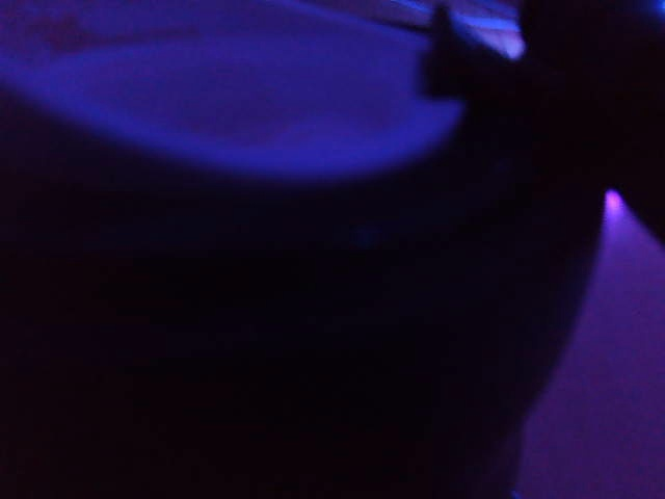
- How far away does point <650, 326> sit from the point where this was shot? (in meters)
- 0.467 meters
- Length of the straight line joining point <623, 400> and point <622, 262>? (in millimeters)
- 217 millimeters
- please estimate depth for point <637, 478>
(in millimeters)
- 327 millimeters
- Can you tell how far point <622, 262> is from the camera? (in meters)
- 0.542 meters
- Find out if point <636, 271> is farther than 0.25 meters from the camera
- Yes
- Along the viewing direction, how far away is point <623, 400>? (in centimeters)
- 37.9 centimeters
